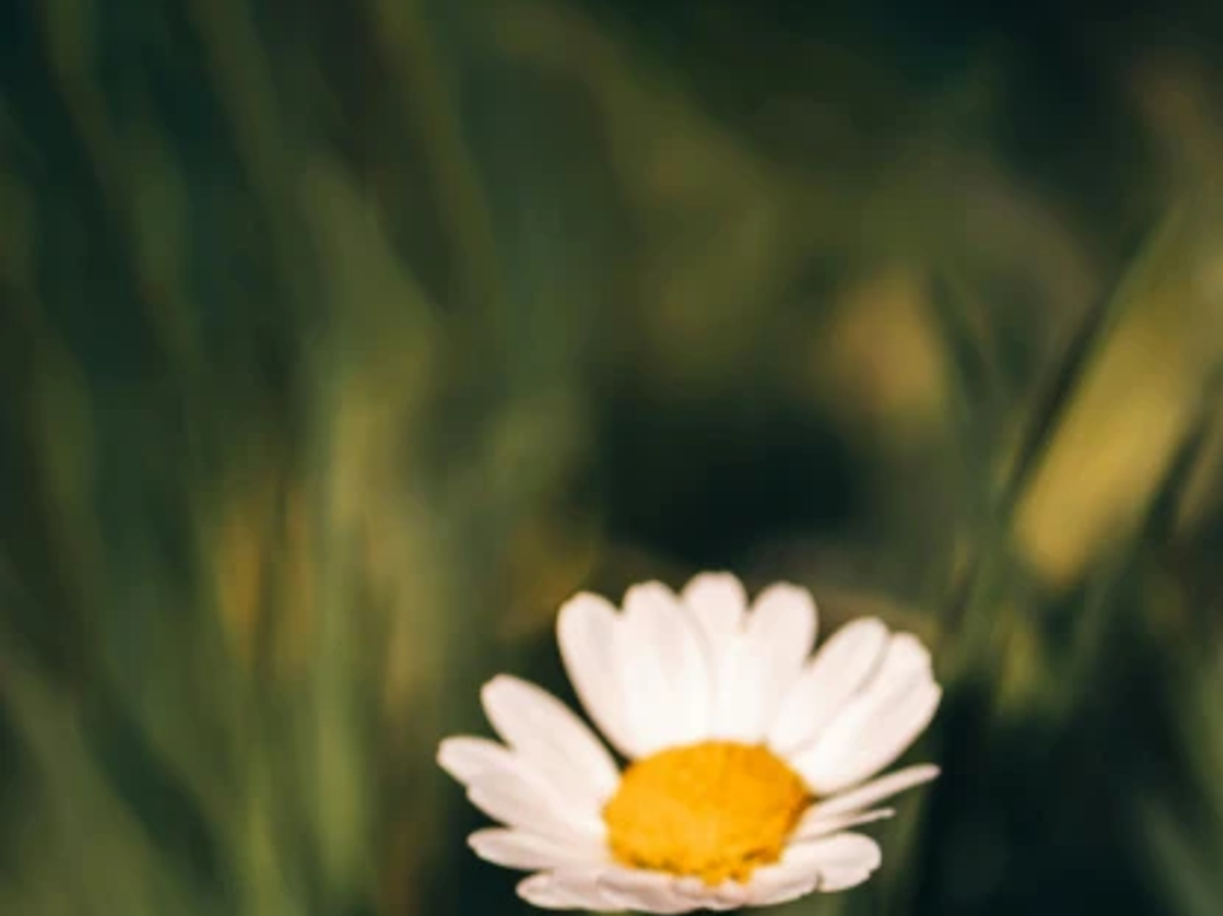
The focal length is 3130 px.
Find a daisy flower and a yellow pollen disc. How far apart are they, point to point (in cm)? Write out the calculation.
Daisy flower: at (699, 749), depth ~ 23.8 cm
Yellow pollen disc: at (705, 811), depth ~ 22.9 cm
Gap in the image plane ~ 0.5 cm
Depth gap = 23.8 - 22.9 = 0.9 cm
Total distance = sqrt(gap in the image plane**2 + depth gap**2) = sqrt(0.5**2 + 0.9**2) = 1.0 cm
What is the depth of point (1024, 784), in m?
0.269
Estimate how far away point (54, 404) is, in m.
0.313
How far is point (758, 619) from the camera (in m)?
0.247
